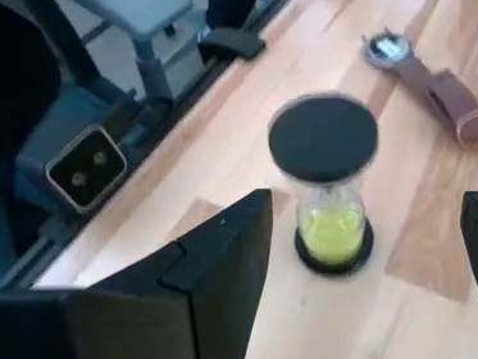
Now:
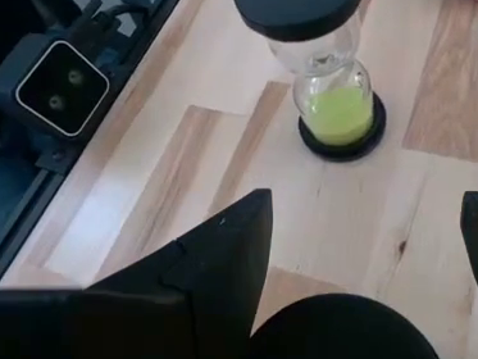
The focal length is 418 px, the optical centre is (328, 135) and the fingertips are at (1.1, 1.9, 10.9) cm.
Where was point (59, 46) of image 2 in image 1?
[95, 133]
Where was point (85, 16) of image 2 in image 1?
[119, 102]
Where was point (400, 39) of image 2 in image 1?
[394, 170]
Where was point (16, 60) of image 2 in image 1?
[52, 137]
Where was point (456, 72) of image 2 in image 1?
[440, 211]
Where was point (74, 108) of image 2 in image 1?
[91, 185]
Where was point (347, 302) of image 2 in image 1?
out of view
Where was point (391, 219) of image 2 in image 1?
[368, 338]
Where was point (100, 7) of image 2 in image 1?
[134, 96]
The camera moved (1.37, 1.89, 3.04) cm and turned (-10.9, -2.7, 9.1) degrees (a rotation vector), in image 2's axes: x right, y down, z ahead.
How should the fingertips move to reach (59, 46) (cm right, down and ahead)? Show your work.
Match in image 1: (95, 133)
Lens distortion: small
Without the rotation = (95, 133) rotated by (10.9, 2.7, -9.1) degrees = (114, 89)
Disparity in x = 114 − 59 = 55 px
Pixels from centre = 114 − 328 = -214 px
Depth = (focal length × move right − pixels from centre × move ahead) ÷ disparity = (418 × 1.37 − (-214) × 3.04) ÷ 55 = (572.66 − (-650.56)) ÷ 55 = 1223.22 ÷ 55 = 22.2 cm
Right of the camera = (x − centre x) × depth ÷ focal length = (59 − 328) × 22.2 ÷ 418 = -14.3 cm
Down from the camera = (y − centre y) × depth ÷ focal length = (46 − 135) × 22.2 ÷ 418 = -4.7 cm
Offset = (right, down, depth) − fingertips = (-14.3, -4.7, 22.2) − (1.1, 1.9, 10.9) = (-15.4, -6.6, 11.3) cm
Would the fingertips close on that exact spot? no
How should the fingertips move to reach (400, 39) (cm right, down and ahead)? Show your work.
Match in image 1: (394, 170)
Lens distortion: small
Without the rotation = (394, 170) rotated by (10.9, 2.7, -9.1) degrees = (413, 78)
Disparity in y = 78 − 39 = 39 px
Pixels from centre = 78 − 135 = -57 px
Depth = (focal length × move down − pixels from centre × move ahead) ÷ disparity = (418 × 1.89 − (-57) × 3.04) ÷ 39 = (790.02 − (-173.28)) ÷ 39 = 963.3 ÷ 39 = 24.7 cm
Right of the camera = (x − centre x) × depth ÷ focal length = (400 − 328) × 24.7 ÷ 418 = 4.3 cm
Down from the camera = (y − centre y) × depth ÷ focal length = (39 − 135) × 24.7 ÷ 418 = -5.7 cm
Offset = (right, down, depth) − fingertips = (4.3, -5.7, 24.7) − (1.1, 1.9, 10.9) = (3.2, -7.6, 13.8) cm
Would the fingertips close on that exact spot? no
